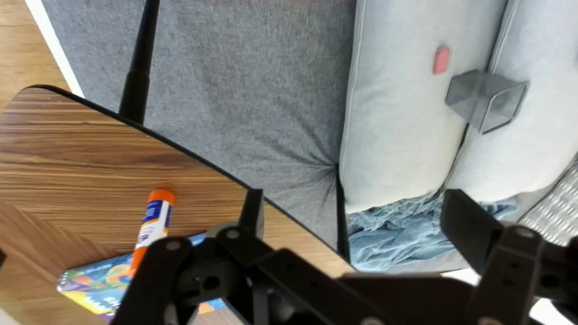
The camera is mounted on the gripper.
the point at (37, 40) depth value: 85.1 cm.
the point at (544, 120) depth value: 71.0 cm.
the point at (225, 229) depth value: 11.6 cm.
the point at (44, 269) depth value: 48.3 cm.
the point at (152, 69) depth value: 76.5 cm.
the point at (542, 253) depth value: 10.8 cm.
range to the point at (325, 120): 92.4 cm.
